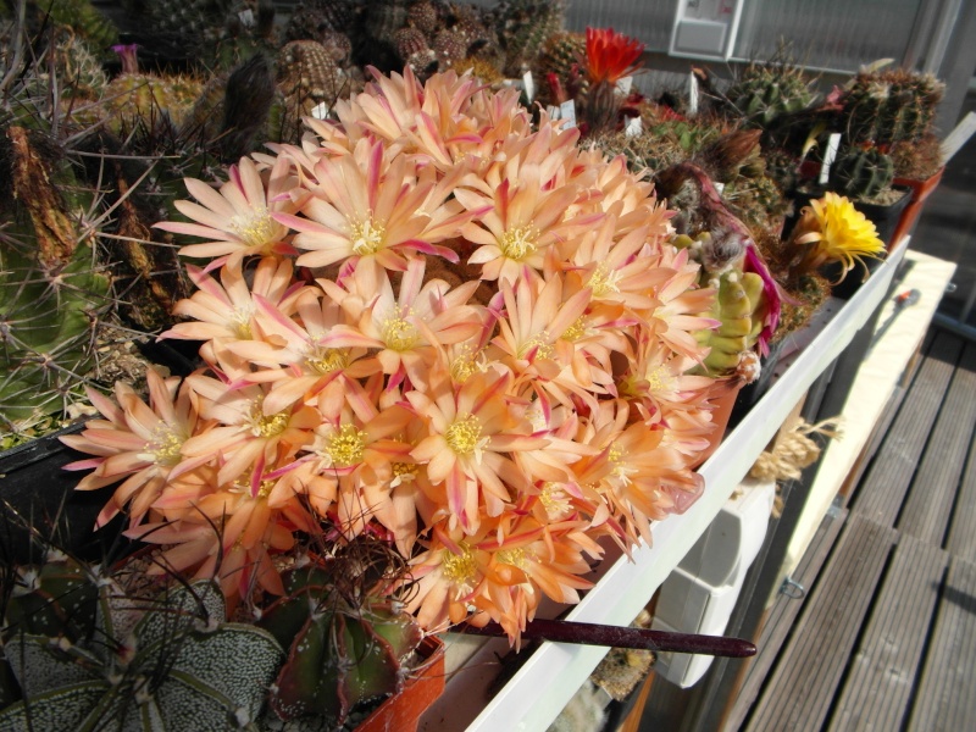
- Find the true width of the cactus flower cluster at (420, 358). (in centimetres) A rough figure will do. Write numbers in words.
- twenty-four centimetres
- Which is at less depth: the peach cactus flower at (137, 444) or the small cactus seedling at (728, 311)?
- the peach cactus flower
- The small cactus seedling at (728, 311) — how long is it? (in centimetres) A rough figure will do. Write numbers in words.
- eight centimetres
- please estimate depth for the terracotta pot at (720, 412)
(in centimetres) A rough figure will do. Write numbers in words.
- forty-seven centimetres
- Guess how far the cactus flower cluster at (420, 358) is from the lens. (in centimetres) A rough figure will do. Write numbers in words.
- thirty centimetres
